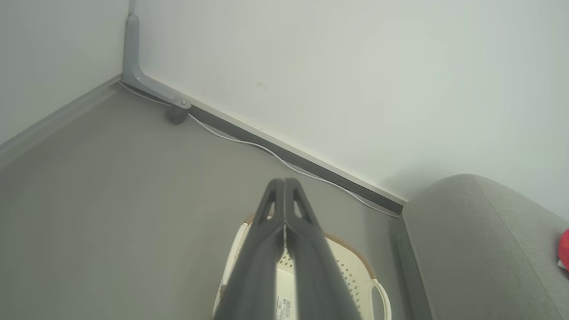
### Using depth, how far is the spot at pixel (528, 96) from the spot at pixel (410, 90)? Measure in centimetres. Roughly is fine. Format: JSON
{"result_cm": 32}

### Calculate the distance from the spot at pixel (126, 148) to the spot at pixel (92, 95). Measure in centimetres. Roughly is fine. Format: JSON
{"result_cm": 18}

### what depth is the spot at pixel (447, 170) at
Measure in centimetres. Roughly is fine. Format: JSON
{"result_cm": 86}

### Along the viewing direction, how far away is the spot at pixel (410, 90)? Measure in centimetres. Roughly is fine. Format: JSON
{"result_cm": 72}

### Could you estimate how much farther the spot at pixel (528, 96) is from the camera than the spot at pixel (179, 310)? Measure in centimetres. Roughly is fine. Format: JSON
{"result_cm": 20}

